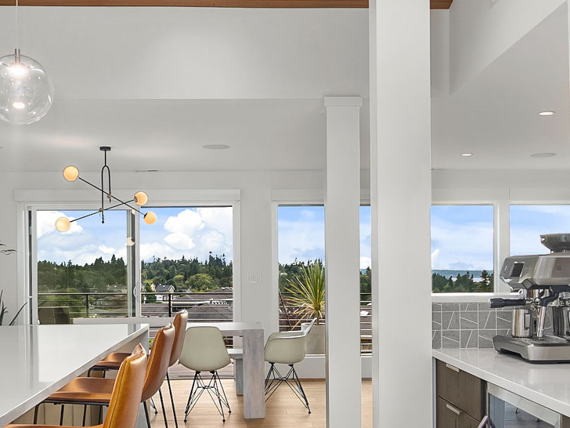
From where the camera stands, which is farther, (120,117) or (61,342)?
(120,117)

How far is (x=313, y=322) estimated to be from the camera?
7.54 meters

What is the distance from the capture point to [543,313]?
2485mm

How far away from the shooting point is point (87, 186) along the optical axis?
8054 mm

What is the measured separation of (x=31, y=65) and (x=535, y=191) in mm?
6559

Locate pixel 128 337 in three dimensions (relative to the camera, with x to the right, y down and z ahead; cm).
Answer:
(-74, 59, 335)

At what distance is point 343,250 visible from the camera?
4754 millimetres

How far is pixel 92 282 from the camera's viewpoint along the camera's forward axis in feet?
26.9

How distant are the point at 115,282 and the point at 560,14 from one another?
6.03 meters

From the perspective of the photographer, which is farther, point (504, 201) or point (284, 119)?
point (504, 201)

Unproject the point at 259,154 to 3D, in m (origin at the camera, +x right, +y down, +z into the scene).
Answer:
(-0.27, -0.56, 7.30)

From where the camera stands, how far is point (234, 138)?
634cm

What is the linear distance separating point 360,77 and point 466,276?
427 centimetres

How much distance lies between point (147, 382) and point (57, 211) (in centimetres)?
623

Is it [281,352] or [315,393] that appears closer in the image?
[281,352]

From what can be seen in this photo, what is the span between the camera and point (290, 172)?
832 cm

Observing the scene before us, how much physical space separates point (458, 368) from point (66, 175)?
3909mm

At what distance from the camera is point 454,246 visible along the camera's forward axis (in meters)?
8.63

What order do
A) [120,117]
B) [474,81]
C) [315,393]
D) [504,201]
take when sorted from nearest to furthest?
[474,81] → [120,117] → [315,393] → [504,201]

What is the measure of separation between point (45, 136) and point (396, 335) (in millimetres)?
4361

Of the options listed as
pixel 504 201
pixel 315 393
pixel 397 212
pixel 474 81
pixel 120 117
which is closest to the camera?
pixel 397 212

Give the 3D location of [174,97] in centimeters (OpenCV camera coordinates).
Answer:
(-75, -76, 495)

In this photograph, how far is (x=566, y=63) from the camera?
4.10 metres
